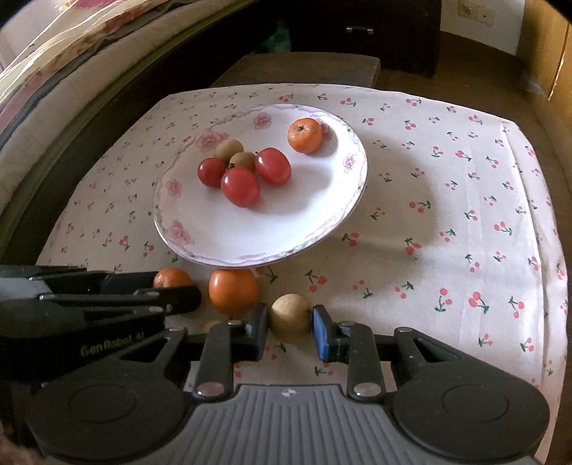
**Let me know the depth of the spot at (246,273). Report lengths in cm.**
17.7 centimetres

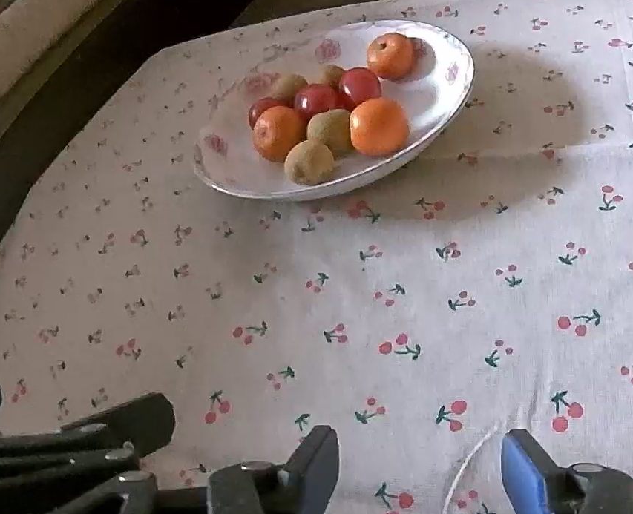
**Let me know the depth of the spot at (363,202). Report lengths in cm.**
31.0 centimetres

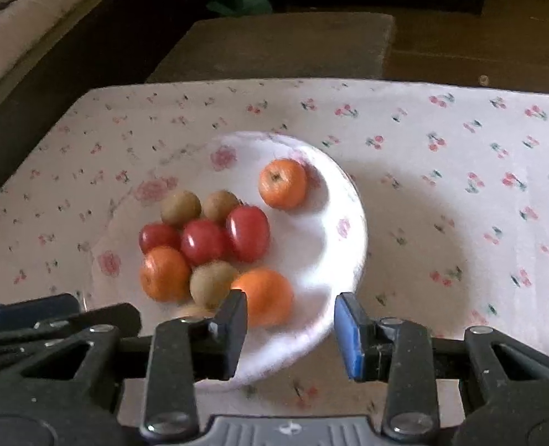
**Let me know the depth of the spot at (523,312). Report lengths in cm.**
20.5 centimetres

